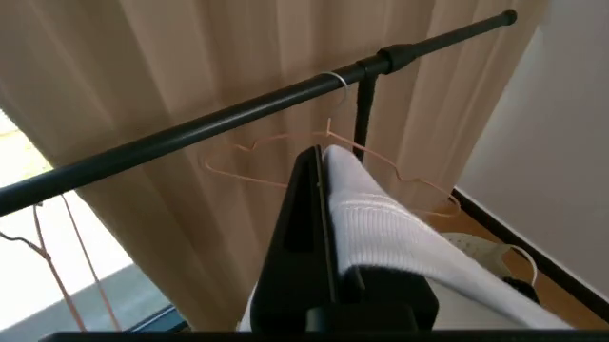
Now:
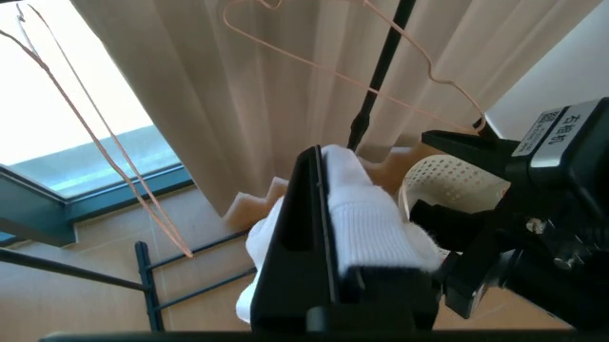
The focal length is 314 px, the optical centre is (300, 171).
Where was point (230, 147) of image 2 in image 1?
[221, 279]
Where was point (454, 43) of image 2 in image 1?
[409, 145]
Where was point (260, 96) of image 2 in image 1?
[245, 224]
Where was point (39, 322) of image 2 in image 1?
out of view
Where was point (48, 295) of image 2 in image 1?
out of view
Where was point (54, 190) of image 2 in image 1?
out of view
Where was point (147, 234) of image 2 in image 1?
out of view
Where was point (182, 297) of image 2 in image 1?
out of view
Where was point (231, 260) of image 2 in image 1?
out of view
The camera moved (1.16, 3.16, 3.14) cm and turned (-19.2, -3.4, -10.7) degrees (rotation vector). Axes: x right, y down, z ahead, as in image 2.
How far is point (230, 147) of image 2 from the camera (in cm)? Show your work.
In image 1: (221, 279)
Lens distortion: small
With the camera's turn undone = (221, 279) rotated by (19.2, 3.4, 10.7) degrees = (236, 156)
Parallax in y = 156 - 147 = 9 px, too small to triangulate
Depth by eye ≈ 102.7 cm
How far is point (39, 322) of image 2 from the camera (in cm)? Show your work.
In image 1: out of view, so can't triangulate
Depth by eye ≈ 121.0 cm
